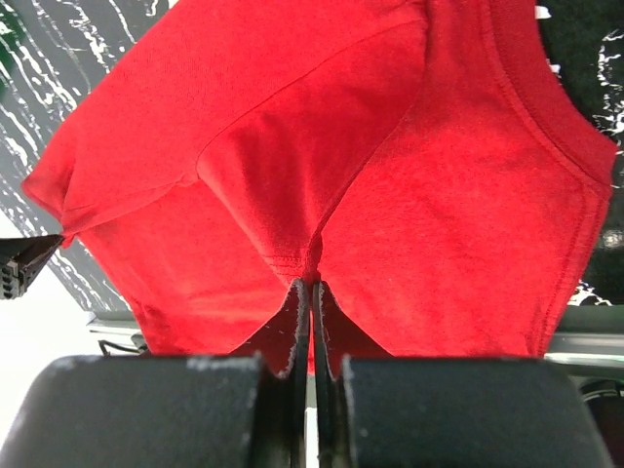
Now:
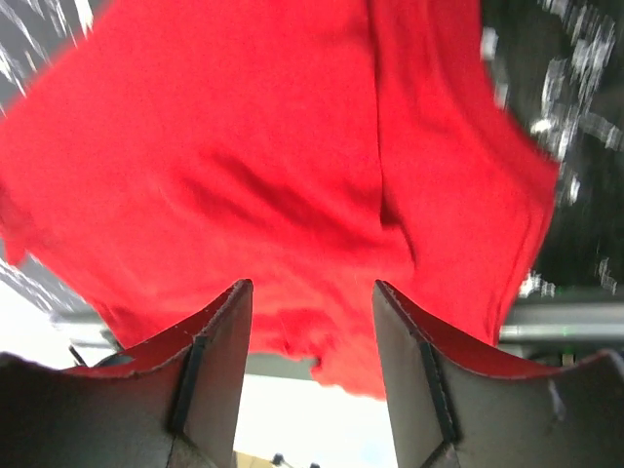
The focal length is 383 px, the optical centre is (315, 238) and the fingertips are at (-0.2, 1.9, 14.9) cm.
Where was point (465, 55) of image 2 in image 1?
[518, 20]
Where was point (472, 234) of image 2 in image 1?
[518, 228]
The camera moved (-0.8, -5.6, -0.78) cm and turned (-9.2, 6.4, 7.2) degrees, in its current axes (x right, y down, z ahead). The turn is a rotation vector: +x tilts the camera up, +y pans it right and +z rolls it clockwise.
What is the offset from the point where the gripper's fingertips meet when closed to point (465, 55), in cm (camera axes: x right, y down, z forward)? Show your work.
Same point in image 1: (518, 20)
Lens distortion: small
With the camera's turn undone = (518, 20) rotated by (9.2, -6.4, -7.2) degrees = (452, -80)
Disparity in y = -80 - 55 = -135 px
Pixels from centre = -80 - 238 = -318 px
Depth = (focal length * move down - pixels from centre * move ahead) / disparity = (383 * (-5.6) - (-318) * (-0.78)) / (-135) = (-2144.8 - 248.04) / (-135) = -2392.84 / (-135) = 17.7 cm
Right of the camera ~ 7.0 cm
Down from the camera ~ -8.6 cm
From the fingertips = (right, down, depth) - fingertips = (7.0, -8.6, 17.7) - (-0.2, 1.9, 14.9) = (7.2, -10.5, 2.8) cm
Is that point where the fingertips would close? no
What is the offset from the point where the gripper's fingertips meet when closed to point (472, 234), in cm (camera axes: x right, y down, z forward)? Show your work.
Same point in image 1: (518, 228)
Lens distortion: small
With the camera's turn undone = (518, 228) rotated by (9.2, -6.4, -7.2) degrees = (463, 146)
Disparity in y = 146 - 234 = -88 px
Pixels from centre = 146 - 238 = -92 px
Depth = (focal length * move down - pixels from centre * move ahead) / disparity = (383 * (-5.6) - (-92) * (-0.78)) / (-88) = (-2144.8 - 71.76) / (-88) = -2216.56 / (-88) = 25.2 cm
Right of the camera = (x - centre x) * depth / focal length = (472 - 315) * 25.2 / 383 = 10.3 cm
Down from the camera = (y - centre y) * depth / focal length = (234 - 238) * 25.2 / 383 = -0.3 cm
From the fingertips = (right, down, depth) - fingertips = (10.3, -0.3, 25.2) - (-0.2, 1.9, 14.9) = (10.5, -2.2, 10.3) cm
Is that point where the fingertips would close? no
